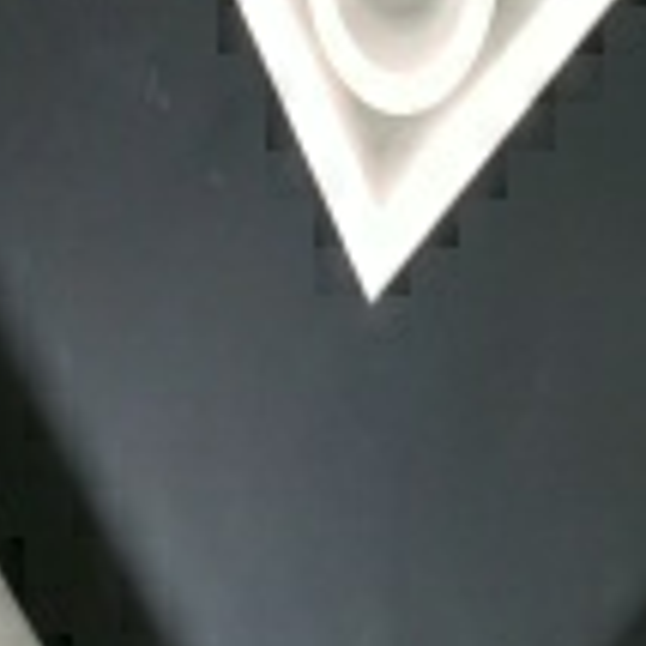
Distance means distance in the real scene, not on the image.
Straight-line distance, pixel (304, 570) to pixel (528, 624): 48 millimeters.
Pixel (528, 624) appears at a camera distance of 203 millimeters.
Pixel (304, 570) sits 204 millimeters from the camera.
As the crow flies, pixel (437, 232) to pixel (642, 244) is 42 millimeters.
In this image, the depth of pixel (642, 244) is roughly 187 millimeters.
